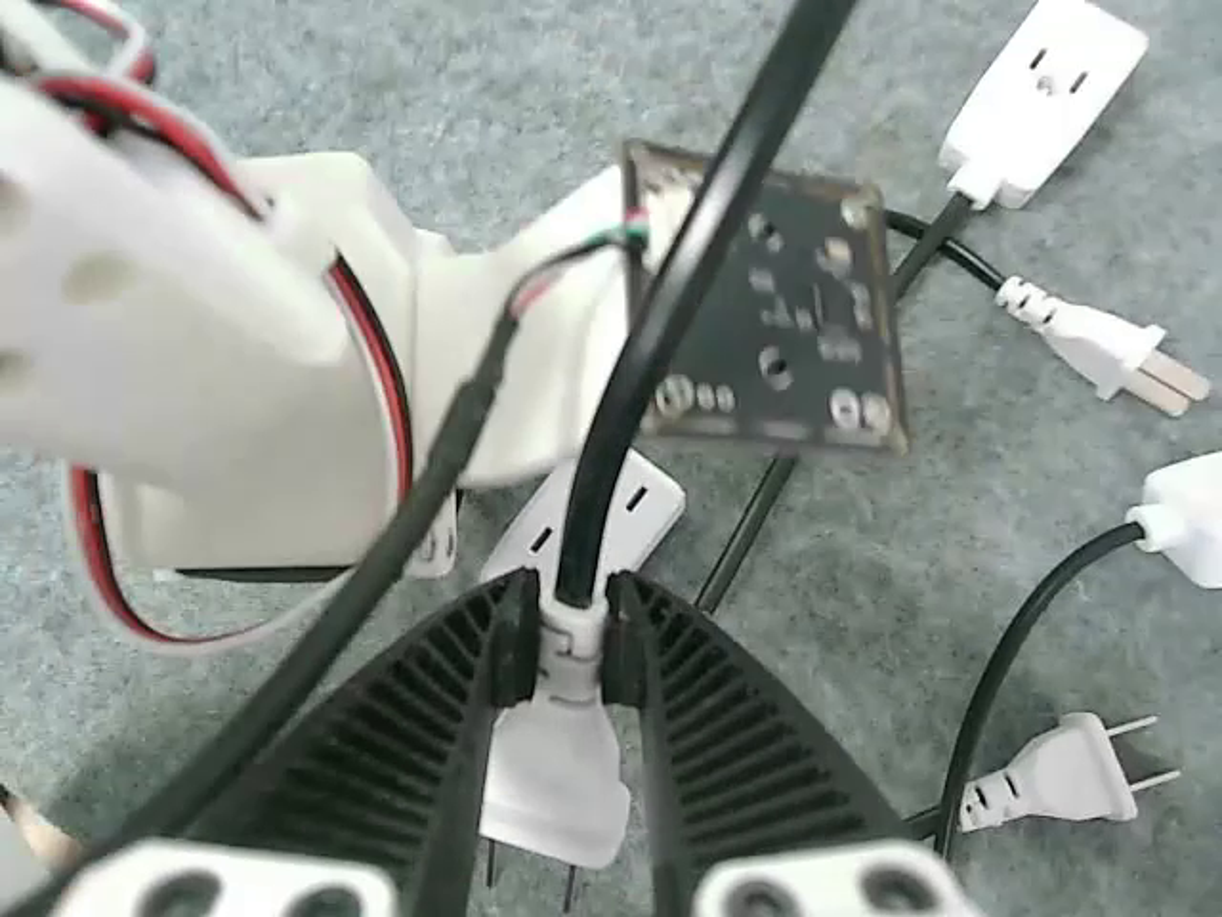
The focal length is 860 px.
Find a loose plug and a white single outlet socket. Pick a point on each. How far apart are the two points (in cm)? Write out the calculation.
Loose plug: pixel (1093, 350), depth ≈ 21.3 cm
White single outlet socket: pixel (1039, 75), depth ≈ 22.1 cm
Gap across the image ≈ 7.2 cm
Depth gap = 22.1 - 21.3 = 0.8 cm
Straight-line distance = √(gap across the image² + depth gap²) = √(7.2² + 0.8²) = 7.2 cm
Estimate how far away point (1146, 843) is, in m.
0.202
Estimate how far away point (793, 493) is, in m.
0.224
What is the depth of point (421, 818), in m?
0.080
